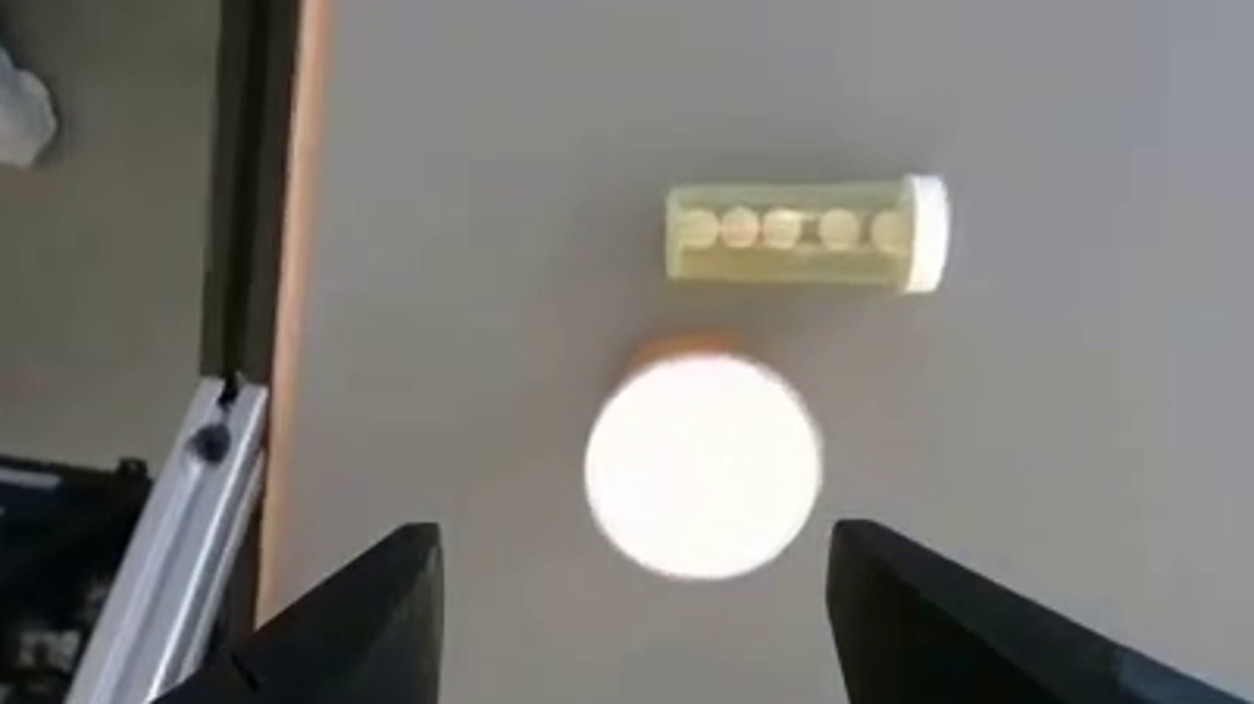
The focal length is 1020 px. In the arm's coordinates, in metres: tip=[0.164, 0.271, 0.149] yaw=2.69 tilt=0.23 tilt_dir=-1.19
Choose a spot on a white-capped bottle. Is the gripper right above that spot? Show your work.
White-capped bottle: pixel (702, 461)
Spot straight below the gripper: (691, 416)
Error right in the image ≈ 0.002 m
Error up in the image ≈ -0.008 m
Image right, in the arm's axes = (cos(yaw), sin(yaw)) = (cos(2.69), sin(2.69)) = (-0.900, 0.436)
Image up, in the arm's axes = (-sin(yaw), cos(yaw)) = (-0.436, -0.900)
Move = error right · image right + error up · image up = 0.002 · (-0.900, 0.436) + (-0.008) · (-0.436, -0.900) = (0.002, 0.008) m
Target = tip + move = (0.164, 0.271) + (0.002, 0.008) = (0.166, 0.279) m
Distance to move = √(0.002² + 0.008²) = 0.008 m
Lined up (within 0.02 m)? 0.008 < 0.02, so yes
